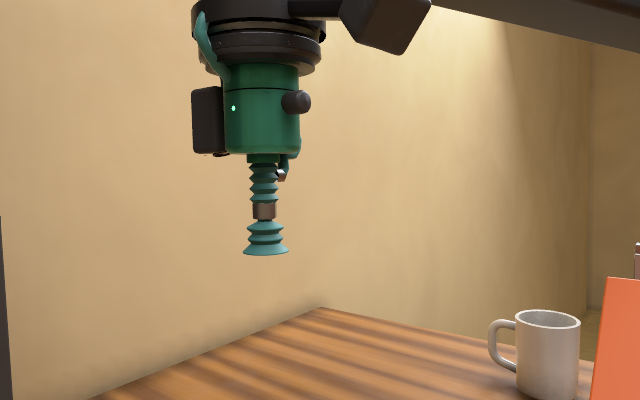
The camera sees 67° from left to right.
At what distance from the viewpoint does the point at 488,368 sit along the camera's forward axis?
658mm

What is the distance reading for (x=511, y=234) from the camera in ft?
6.464

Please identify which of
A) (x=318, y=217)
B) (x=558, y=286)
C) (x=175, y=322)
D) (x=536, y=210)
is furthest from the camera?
(x=558, y=286)

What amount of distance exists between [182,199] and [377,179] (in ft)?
1.791

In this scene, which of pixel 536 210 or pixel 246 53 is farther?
pixel 536 210

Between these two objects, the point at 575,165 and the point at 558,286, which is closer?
the point at 558,286

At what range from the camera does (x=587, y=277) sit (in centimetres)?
343.6

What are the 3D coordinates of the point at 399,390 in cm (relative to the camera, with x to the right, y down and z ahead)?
(9.9, 23.8, 60.0)

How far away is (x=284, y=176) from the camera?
0.873 ft

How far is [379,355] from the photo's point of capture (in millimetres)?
712

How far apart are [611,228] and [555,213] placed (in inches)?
41.61

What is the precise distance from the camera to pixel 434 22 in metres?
1.350

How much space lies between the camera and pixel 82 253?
23.10 inches

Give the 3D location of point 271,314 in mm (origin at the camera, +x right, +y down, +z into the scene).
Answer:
(-86, 203, 854)

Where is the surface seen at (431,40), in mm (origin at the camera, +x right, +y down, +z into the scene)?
(310, -444, 1338)

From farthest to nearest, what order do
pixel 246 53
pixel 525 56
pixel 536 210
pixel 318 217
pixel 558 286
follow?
pixel 558 286 → pixel 536 210 → pixel 525 56 → pixel 318 217 → pixel 246 53

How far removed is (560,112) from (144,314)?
2.586m

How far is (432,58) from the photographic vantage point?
1345mm

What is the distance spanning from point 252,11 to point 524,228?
2.128m

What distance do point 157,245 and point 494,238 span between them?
4.719 ft

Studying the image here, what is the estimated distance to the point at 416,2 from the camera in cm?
17.3

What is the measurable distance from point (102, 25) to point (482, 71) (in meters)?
1.367

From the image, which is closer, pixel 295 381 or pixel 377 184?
pixel 295 381
